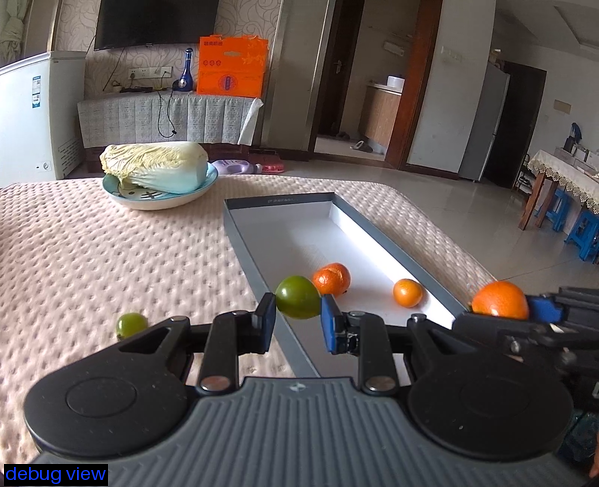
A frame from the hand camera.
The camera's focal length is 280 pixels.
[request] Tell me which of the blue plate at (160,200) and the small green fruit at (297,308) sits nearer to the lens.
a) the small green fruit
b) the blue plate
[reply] a
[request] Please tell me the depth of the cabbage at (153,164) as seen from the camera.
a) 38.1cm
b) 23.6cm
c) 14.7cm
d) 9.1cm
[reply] a
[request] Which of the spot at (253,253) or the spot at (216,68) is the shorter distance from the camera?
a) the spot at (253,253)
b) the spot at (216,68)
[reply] a
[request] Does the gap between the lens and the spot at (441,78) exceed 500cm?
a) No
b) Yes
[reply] a
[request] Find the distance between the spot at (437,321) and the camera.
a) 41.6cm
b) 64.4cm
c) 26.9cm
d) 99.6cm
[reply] c
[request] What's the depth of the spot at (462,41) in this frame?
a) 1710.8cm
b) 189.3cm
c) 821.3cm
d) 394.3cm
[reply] b
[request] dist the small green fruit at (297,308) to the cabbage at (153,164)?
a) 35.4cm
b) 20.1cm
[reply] a
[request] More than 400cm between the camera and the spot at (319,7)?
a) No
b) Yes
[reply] a
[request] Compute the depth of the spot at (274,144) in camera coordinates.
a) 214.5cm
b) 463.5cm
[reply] a
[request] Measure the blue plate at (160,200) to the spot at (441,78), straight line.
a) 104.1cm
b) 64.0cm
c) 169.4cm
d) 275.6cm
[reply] d
